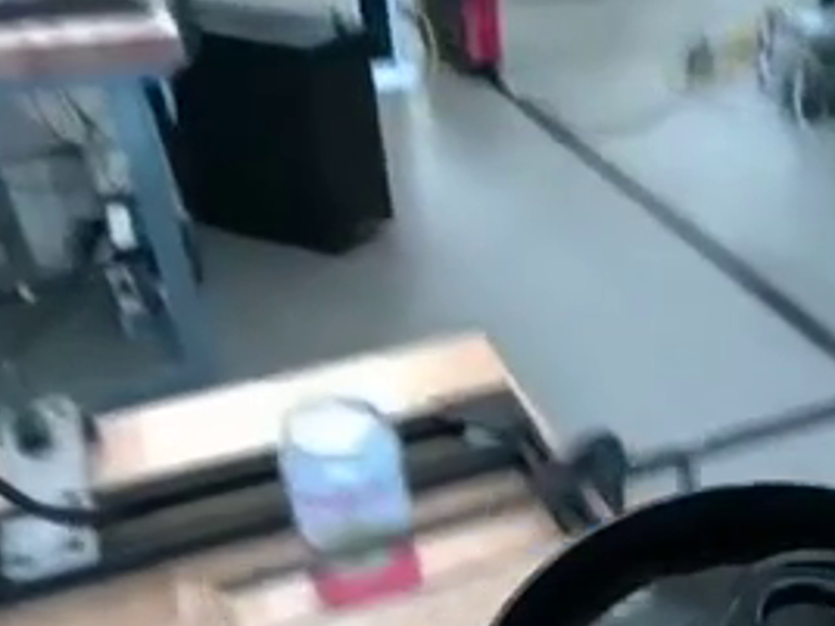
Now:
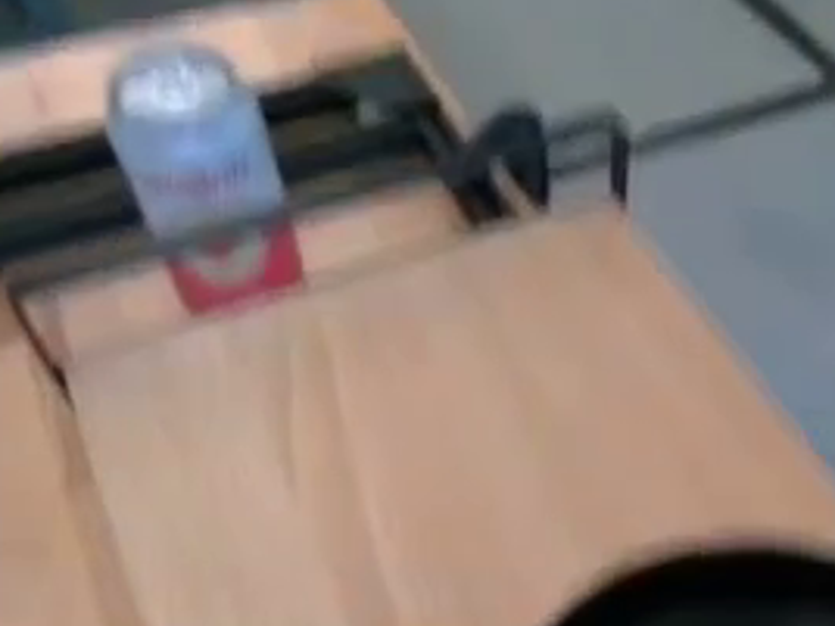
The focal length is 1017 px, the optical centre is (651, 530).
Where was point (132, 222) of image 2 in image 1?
[286, 528]
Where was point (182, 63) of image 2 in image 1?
[338, 408]
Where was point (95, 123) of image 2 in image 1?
[260, 450]
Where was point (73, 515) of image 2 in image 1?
out of view
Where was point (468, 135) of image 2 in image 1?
[559, 455]
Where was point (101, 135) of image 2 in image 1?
[268, 461]
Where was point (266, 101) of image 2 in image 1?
[400, 433]
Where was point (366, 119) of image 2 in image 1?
[473, 442]
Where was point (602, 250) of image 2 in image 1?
hidden
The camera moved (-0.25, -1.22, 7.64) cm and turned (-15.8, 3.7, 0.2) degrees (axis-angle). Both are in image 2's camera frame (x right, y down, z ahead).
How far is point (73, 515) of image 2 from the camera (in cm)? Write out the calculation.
Match in image 1: out of view, so can't triangulate
Estimated depth: about 45.8 cm
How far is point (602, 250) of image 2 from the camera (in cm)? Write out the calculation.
Match in image 1: hidden, so can't triangulate
Estimated depth: about 36.3 cm
